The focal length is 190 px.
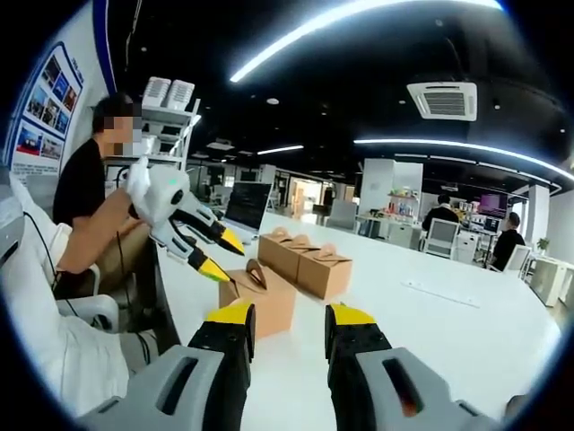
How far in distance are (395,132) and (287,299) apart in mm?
4418

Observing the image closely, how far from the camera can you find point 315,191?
527.1cm

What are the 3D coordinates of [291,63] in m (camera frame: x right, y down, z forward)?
(0.007, -2.125, 2.011)

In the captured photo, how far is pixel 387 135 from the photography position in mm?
3684

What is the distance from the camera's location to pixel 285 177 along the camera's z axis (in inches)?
209.10

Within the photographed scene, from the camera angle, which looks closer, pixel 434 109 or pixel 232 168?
pixel 434 109

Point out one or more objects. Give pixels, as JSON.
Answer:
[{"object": "person", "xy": [85, 193]}, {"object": "table", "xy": [448, 314]}]

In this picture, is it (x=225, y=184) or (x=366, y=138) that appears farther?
(x=225, y=184)

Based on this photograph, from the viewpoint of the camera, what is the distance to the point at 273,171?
5367mm

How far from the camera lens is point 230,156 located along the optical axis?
18.210 ft

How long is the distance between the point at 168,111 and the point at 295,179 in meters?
3.991

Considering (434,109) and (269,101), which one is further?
(269,101)

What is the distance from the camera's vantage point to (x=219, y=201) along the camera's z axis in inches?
221.28

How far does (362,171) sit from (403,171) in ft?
5.947

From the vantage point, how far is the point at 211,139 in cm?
516.1

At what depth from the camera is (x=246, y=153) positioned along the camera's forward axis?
5.582m

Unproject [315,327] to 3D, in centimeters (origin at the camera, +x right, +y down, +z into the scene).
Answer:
(4.5, 20.4, 29.4)

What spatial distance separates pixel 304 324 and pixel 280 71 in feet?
10.035
